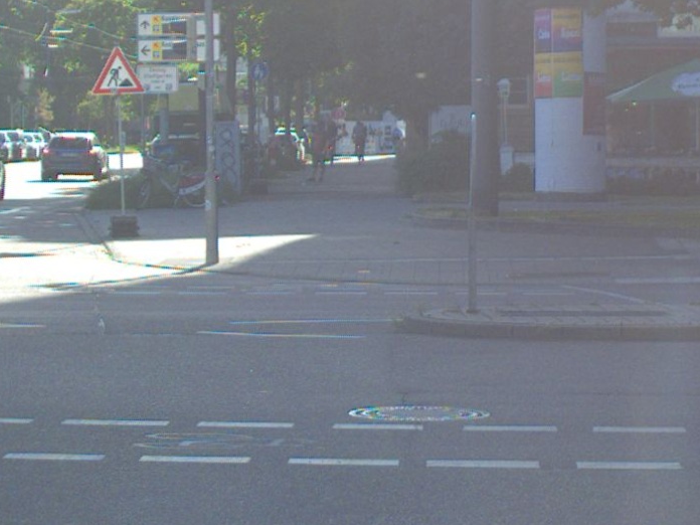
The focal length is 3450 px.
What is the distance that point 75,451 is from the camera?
16796 mm

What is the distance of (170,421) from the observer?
18462mm

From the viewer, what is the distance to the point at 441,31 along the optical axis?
72604 millimetres

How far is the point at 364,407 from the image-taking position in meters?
19.4

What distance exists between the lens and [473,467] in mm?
16513
